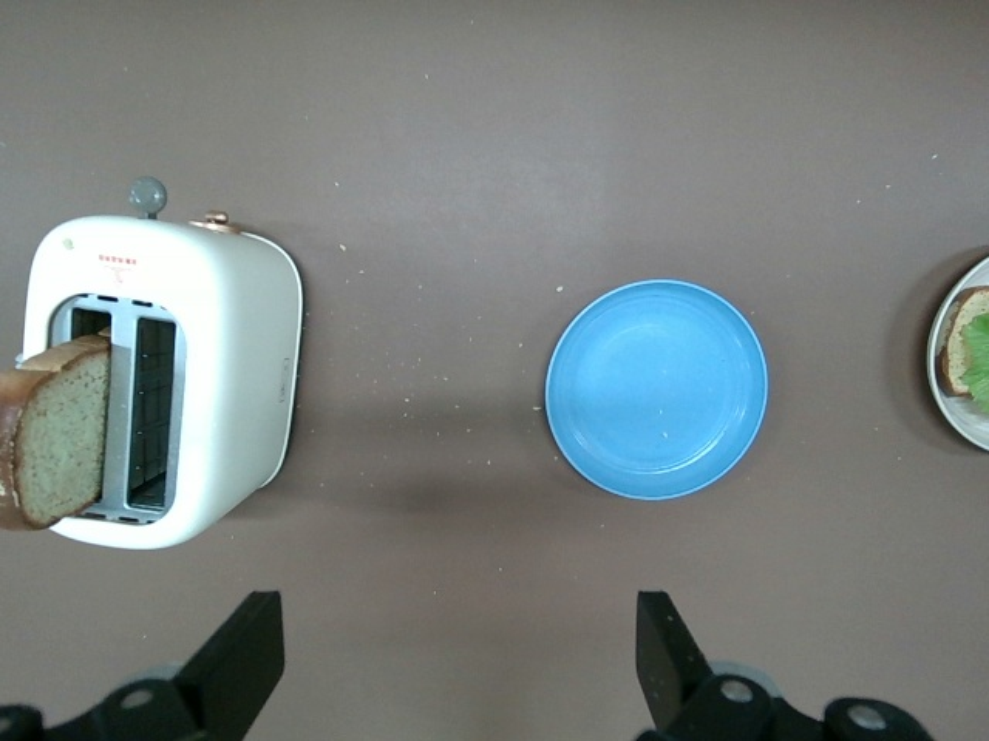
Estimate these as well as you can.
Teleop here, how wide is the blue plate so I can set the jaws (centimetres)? 19.9 centimeters
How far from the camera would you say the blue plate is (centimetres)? 54.6 centimeters
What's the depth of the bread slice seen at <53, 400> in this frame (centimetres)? 34.0 centimeters
